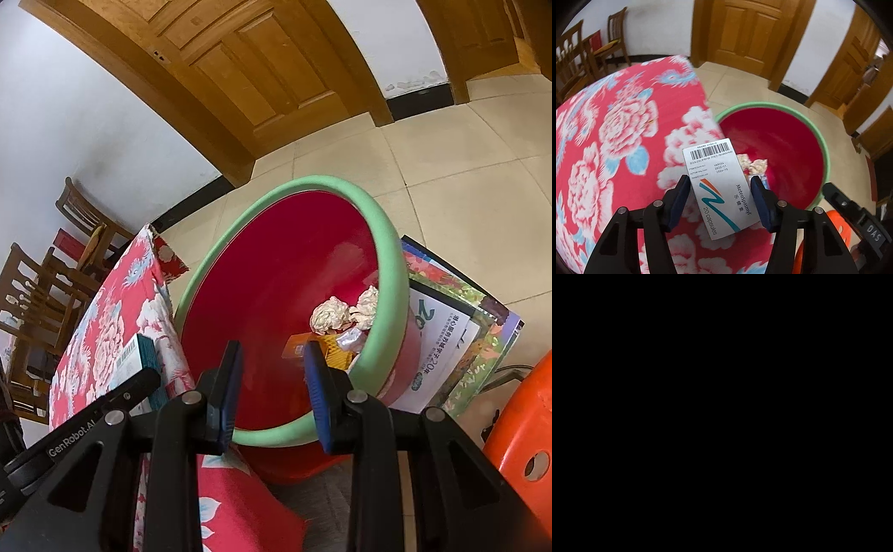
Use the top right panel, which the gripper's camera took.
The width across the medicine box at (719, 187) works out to 48 mm.
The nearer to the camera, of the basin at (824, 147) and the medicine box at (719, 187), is the medicine box.
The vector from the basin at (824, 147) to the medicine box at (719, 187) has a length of 234 mm.
